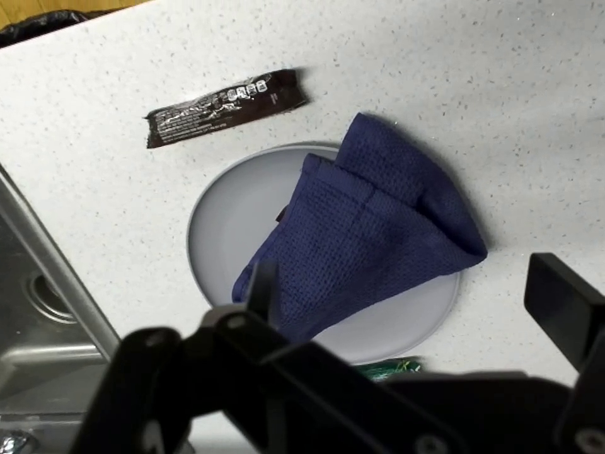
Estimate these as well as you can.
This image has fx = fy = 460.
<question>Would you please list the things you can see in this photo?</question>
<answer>There is a dark blue cloth, a grey plate, a brown wrapper, a shiny green item, part of a metal sink and black gripper parts on or around a speckled white counter.</answer>
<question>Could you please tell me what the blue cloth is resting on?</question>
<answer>A grey plate</answer>
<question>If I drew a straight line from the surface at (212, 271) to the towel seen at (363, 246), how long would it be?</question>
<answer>7.2 inches</answer>
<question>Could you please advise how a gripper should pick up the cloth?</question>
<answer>Pinch a raised fold of the fabric and lift it gently straight up.</answer>
